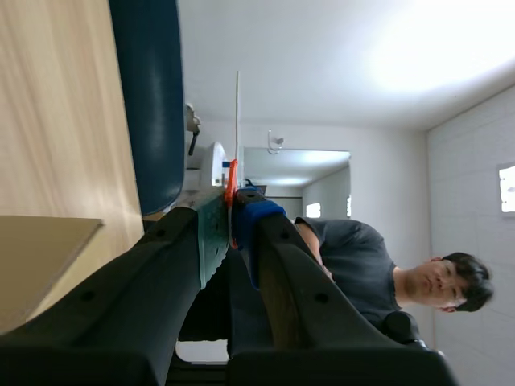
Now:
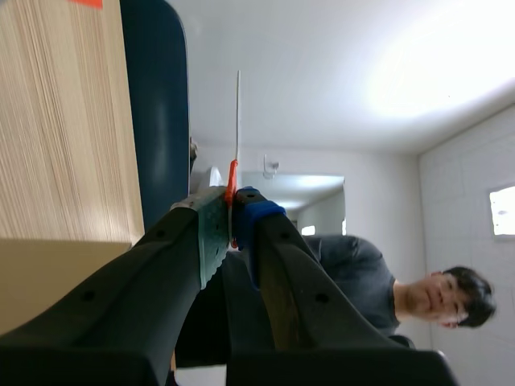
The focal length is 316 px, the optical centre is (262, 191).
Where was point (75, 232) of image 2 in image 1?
[56, 206]
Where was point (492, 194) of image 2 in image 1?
[501, 170]
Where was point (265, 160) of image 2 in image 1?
[269, 136]
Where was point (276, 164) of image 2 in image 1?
[281, 140]
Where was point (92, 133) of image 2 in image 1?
[73, 102]
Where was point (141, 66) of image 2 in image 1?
[129, 30]
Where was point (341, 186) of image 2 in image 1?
[347, 162]
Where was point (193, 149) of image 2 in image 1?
[196, 124]
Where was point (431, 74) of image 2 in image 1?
[444, 43]
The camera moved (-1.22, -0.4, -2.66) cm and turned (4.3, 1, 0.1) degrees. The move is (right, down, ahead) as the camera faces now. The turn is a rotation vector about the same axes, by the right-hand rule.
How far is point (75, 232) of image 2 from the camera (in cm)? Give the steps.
Same point in image 1: (56, 206)
Lens distortion: small
Without the rotation = (56, 206) rotated by (-4.3, -1, -0.1) degrees = (47, 231)
Parallax in x = 47 − 75 = -28 px
Pixels from centre = 47 − 262 = -215 px
Depth = (focal length × move right − pixels from centre × move ahead) / parallax = (316 × (-1.22) − (-215) × (-2.66)) / (-28) = (-385.52 − 571.9) / (-28) = -957.42 / (-28) = 34.2 cm
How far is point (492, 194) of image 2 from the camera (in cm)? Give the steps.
Same point in image 1: (501, 170)
Lens distortion: small
Without the rotation = (501, 170) rotated by (-4.3, -1, -0.1) degrees = (492, 193)
Parallax in y = 193 − 194 = -1 px, too small to triangulate
Depth ≈ 204.3 cm
